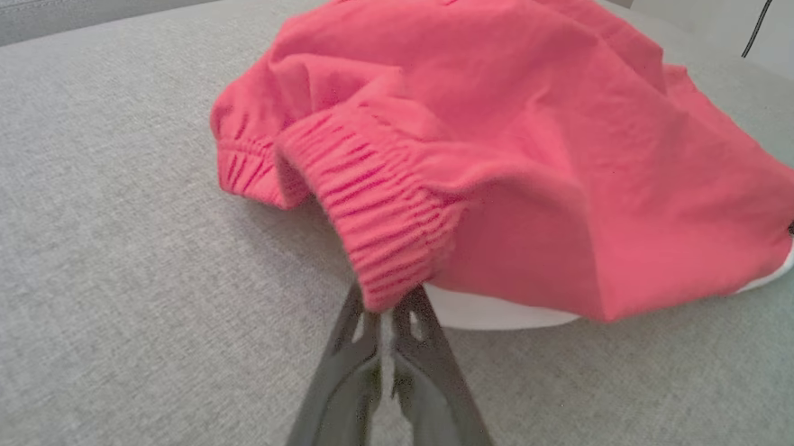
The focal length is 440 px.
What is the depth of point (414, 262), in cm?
8.5
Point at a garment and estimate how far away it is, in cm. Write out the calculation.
Position in the image: (528, 127)
Endpoints: (312, 10), (669, 306)
Apparent size = sqrt((669 - 312)^2 + (306 - 10)^2) = 464 px
Real size ≈ 16.2 cm
Distance from the camera = focal length * real size / apparent size = 440 * 16.2 / 464 = 15.4 cm
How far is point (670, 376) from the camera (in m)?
0.153
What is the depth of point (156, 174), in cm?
17.2
